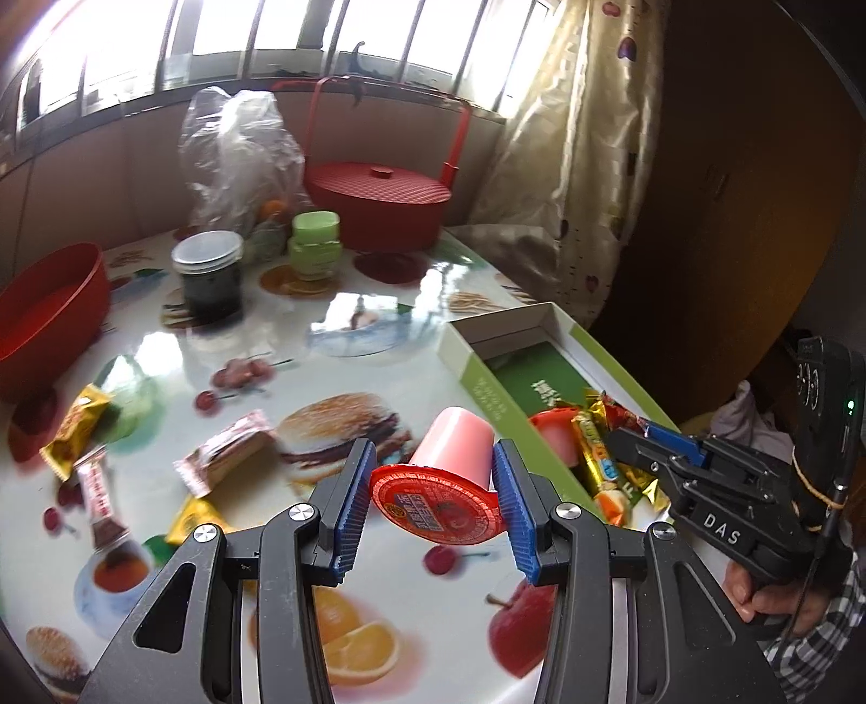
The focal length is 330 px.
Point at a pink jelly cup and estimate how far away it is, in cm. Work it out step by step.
Position in the image: (452, 455)
Edge pixels: (370, 486), (490, 472)
Size in pixels = √((490 − 370)² + (486 − 472)²) = 121 px
Physical size ≈ 3.9 cm
Depth = focal length × physical size / size in pixels = 330 × 3.9 / 121 = 10.6 cm
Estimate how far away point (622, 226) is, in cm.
60.6
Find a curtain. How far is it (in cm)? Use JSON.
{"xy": [574, 163], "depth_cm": 55.6}
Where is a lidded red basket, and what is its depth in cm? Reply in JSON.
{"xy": [379, 201], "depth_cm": 36.6}
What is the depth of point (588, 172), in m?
0.568
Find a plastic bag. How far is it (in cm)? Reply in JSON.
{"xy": [238, 152], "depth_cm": 26.1}
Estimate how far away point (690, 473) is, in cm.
11.8
